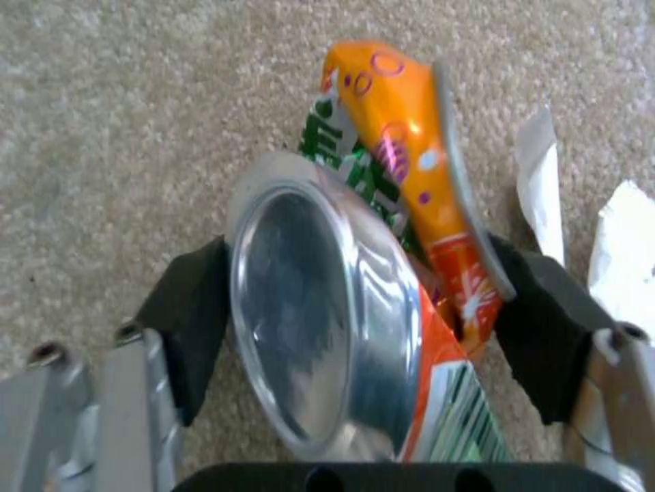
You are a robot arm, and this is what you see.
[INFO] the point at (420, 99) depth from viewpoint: 104 millimetres
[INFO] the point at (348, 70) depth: 110 millimetres
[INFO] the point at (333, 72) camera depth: 113 millimetres
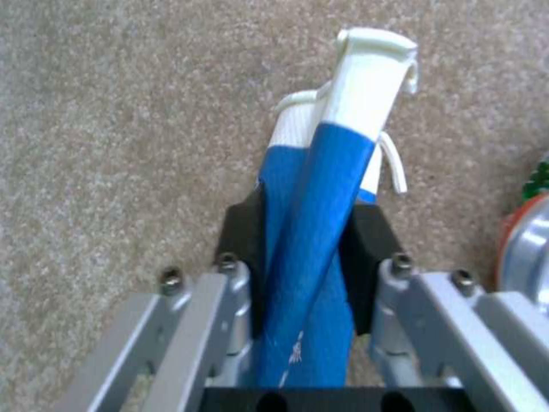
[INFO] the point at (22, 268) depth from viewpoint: 161 millimetres
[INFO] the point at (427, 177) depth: 135 millimetres
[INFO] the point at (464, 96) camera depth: 144 millimetres
